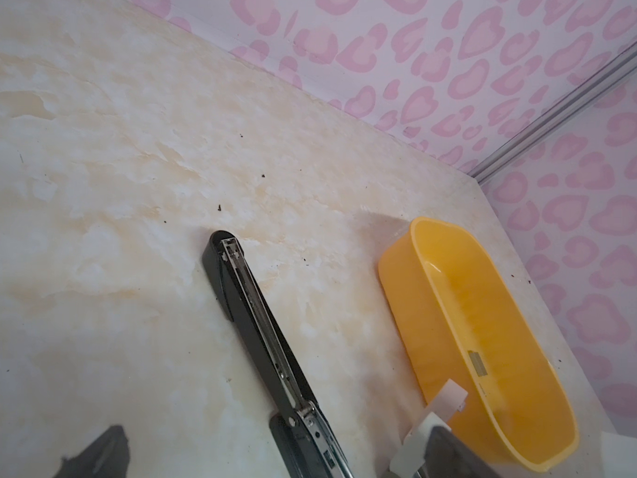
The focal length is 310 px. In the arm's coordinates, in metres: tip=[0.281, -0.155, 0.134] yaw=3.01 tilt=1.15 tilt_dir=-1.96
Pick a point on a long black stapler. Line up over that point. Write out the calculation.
Long black stapler: at (259, 315)
Spot straight below the gripper: (162, 475)
Offset right in the image: about 0.046 m
Offset up in the image: about 0.095 m
Image right, in the arm's axes = (cos(yaw), sin(yaw)) = (cos(3.01), sin(3.01)) = (-0.991, 0.131)
Image up, in the arm's axes = (-sin(yaw), cos(yaw)) = (-0.131, -0.991)
Move = offset right * image right + offset up * image up = 0.046 * (-0.991, 0.131) + 0.095 * (-0.131, -0.991) = (-0.058, -0.088) m
Target = tip + move = (0.281, -0.155) + (-0.058, -0.088) = (0.223, -0.243) m
Distance to move = sqrt((-0.058)^2 + (-0.088)^2) = 0.105 m
Lined up to begin with (within 0.02 m)? 0.105 >= 0.02, so no
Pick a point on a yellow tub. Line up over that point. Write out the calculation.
Yellow tub: at (468, 325)
Spot straight below the gripper: (162, 475)
Offset right in the image: about 0.374 m
Offset up in the image: about 0.169 m
Image right, in the arm's axes = (cos(yaw), sin(yaw)) = (cos(3.01), sin(3.01)) = (-0.991, 0.131)
Image up, in the arm's axes = (-sin(yaw), cos(yaw)) = (-0.131, -0.991)
Move = offset right * image right + offset up * image up = 0.374 * (-0.991, 0.131) + 0.169 * (-0.131, -0.991) = (-0.393, -0.118) m
Target = tip + move = (0.281, -0.155) + (-0.393, -0.118) = (-0.112, -0.273) m
Distance to move = sqrt((-0.393)^2 + (-0.118)^2) = 0.410 m
Lined up to begin with (within 0.02 m)? 0.410 >= 0.02, so no
